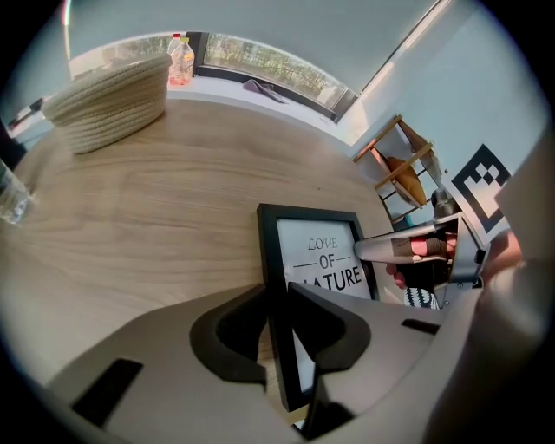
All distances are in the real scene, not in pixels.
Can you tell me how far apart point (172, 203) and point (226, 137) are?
130 millimetres

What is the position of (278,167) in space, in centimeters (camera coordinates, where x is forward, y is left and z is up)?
(18.3, 0.0, 7.7)

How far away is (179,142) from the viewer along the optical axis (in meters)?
0.136

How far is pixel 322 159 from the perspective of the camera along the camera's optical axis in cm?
24.8

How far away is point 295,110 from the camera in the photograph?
1.936ft

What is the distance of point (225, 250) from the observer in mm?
110

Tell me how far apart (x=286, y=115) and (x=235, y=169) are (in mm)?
568

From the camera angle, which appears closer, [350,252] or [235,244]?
[235,244]

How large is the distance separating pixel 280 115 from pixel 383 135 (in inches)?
24.66

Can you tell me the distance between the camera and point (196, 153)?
13.9 centimetres

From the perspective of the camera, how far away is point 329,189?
8.16 inches

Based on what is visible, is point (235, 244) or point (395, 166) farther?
point (395, 166)

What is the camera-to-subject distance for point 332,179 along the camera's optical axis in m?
0.225

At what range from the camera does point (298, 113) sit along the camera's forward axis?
586 millimetres

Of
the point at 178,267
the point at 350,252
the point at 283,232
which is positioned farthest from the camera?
the point at 350,252

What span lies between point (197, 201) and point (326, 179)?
0.201 metres

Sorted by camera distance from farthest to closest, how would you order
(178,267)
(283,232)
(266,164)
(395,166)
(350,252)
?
1. (395,166)
2. (266,164)
3. (350,252)
4. (283,232)
5. (178,267)

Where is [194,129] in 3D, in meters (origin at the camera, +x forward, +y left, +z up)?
(0.155, 0.127, 0.138)

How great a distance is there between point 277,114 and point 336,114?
61.8cm

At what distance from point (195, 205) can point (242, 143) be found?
0.405 feet

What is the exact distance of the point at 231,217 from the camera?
0.125 metres

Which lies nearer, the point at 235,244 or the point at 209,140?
the point at 235,244

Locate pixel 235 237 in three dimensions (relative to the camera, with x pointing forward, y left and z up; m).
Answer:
(0.119, 0.041, -0.016)
